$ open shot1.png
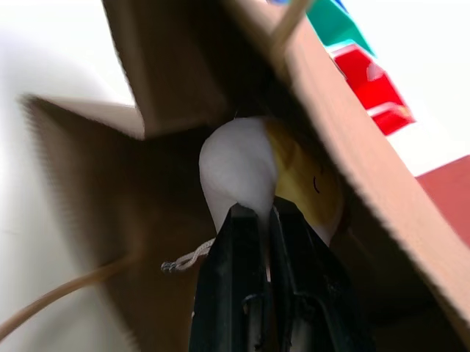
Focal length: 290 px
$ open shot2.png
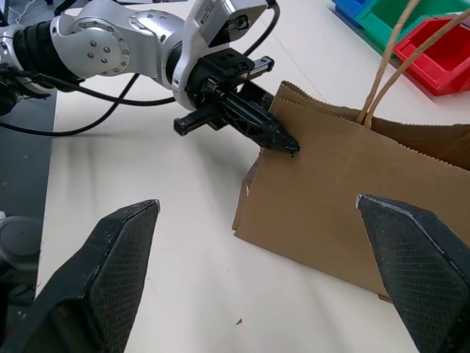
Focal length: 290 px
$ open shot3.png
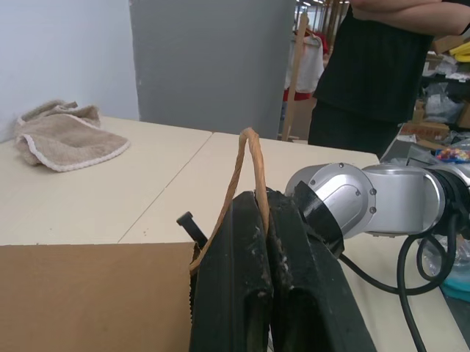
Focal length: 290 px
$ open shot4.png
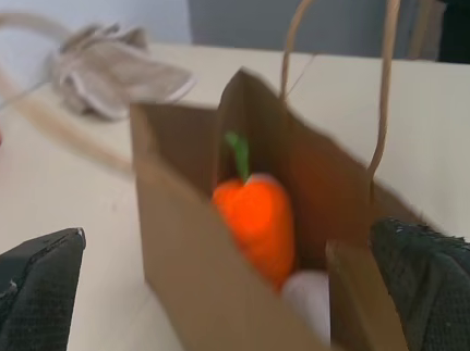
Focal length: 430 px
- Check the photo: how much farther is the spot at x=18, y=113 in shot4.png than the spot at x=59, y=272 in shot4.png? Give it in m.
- 0.517 m
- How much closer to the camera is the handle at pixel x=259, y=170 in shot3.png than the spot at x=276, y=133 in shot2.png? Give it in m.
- 0.126 m
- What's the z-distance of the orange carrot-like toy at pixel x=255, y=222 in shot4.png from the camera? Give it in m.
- 0.241 m
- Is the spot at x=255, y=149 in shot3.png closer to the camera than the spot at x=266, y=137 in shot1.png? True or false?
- True
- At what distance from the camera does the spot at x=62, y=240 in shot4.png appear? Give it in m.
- 0.085 m
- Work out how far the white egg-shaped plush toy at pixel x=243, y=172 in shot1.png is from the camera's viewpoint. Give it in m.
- 0.093 m
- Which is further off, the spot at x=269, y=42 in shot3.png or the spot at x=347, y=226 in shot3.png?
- The spot at x=269, y=42 in shot3.png
